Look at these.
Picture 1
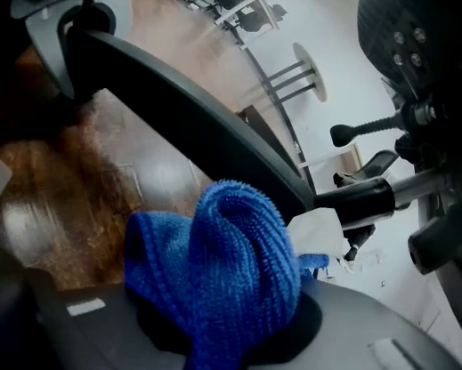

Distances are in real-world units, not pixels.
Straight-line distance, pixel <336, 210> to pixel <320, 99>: 2565mm.
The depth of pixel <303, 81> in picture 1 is 1826mm.
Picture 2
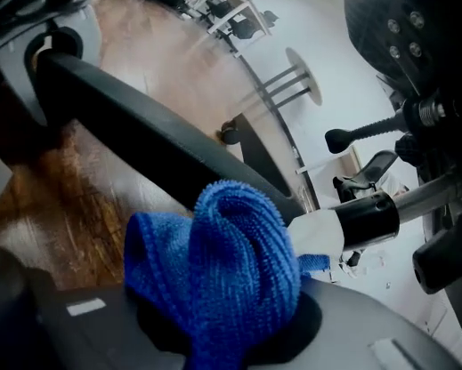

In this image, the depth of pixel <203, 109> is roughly 403mm.
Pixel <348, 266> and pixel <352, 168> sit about 1172mm from each other.
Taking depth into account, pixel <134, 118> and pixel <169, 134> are 23mm apart.
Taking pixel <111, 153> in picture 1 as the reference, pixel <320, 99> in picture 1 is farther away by 1648mm.
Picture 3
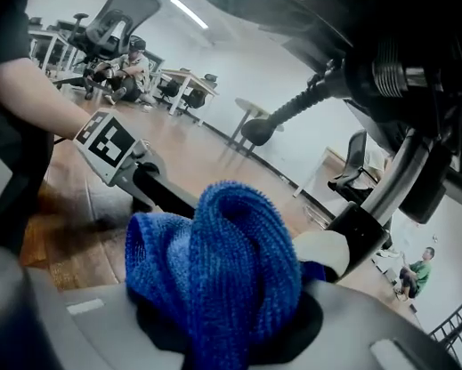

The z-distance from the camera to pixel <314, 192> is 2220mm.
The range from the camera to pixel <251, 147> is 2637mm.
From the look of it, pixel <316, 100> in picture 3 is 122mm from the camera.
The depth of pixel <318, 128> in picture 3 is 2168mm.
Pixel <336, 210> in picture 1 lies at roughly 125mm from the camera.
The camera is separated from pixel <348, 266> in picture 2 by 780mm.
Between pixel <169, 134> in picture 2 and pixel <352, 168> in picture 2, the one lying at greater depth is pixel <352, 168> in picture 2.
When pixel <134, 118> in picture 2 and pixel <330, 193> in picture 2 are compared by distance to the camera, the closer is pixel <134, 118> in picture 2.
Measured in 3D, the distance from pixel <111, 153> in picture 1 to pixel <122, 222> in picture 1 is 89mm.
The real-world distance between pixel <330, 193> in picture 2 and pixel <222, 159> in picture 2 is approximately 2669mm.
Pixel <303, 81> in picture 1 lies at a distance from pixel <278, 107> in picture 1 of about 625mm.
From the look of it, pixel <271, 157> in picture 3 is 2568mm from the camera.
